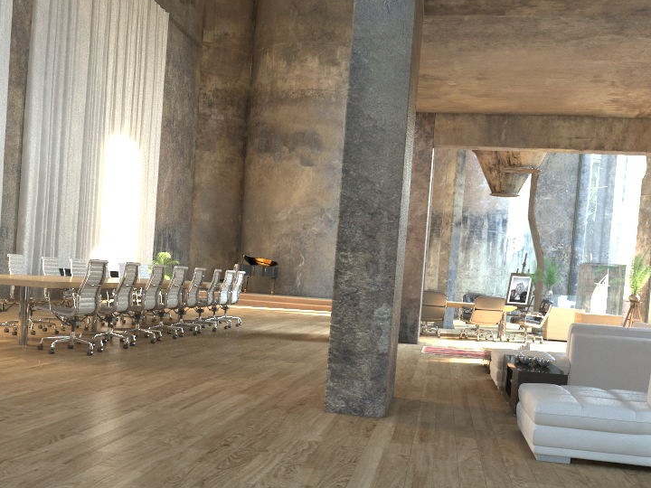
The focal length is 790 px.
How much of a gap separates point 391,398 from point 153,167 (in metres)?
18.5

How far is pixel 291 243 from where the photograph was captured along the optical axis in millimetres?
27413

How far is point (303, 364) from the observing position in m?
8.88

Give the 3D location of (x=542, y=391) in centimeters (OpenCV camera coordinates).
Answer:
(137, 93, 504)

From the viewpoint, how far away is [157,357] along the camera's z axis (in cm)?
850

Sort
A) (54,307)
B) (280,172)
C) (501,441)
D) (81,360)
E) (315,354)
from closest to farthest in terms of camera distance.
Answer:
1. (501,441)
2. (81,360)
3. (54,307)
4. (315,354)
5. (280,172)

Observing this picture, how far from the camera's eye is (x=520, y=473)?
430 centimetres

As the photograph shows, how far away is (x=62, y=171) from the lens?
712 inches

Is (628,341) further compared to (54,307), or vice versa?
(54,307)

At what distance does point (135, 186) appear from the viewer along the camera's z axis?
22414mm

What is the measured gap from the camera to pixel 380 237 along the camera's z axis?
5815 mm

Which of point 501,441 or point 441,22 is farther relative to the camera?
point 441,22

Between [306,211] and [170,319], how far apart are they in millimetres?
13074

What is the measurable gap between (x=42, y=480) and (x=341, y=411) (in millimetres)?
2784

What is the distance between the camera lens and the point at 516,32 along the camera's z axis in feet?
30.1

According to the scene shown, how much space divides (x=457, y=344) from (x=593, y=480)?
975 cm

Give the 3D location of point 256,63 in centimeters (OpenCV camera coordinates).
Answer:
(-251, -644, 2911)

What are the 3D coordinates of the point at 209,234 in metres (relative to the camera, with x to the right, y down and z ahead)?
(-4.18, -0.33, 28.49)

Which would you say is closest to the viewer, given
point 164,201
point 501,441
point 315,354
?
point 501,441

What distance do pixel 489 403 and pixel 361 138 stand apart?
2.66 metres

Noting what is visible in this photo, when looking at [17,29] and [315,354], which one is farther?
[17,29]

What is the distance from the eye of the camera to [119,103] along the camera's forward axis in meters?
21.2

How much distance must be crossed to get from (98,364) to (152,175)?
666 inches
